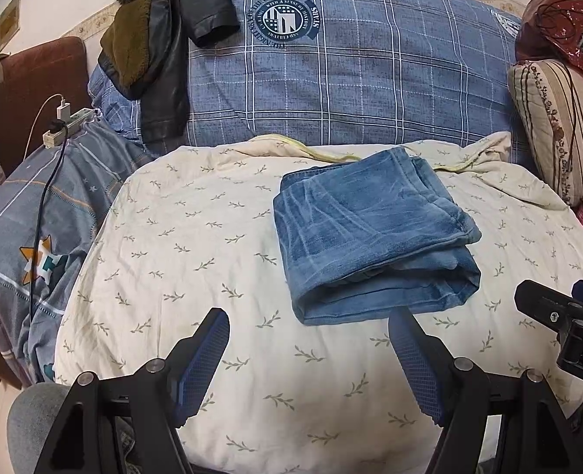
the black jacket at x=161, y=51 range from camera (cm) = 45.2
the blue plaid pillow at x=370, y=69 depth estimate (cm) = 46.6
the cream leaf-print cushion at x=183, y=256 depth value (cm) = 32.1
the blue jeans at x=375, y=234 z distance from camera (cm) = 23.2
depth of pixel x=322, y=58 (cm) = 46.8
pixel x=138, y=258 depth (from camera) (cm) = 32.6
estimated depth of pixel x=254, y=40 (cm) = 46.3
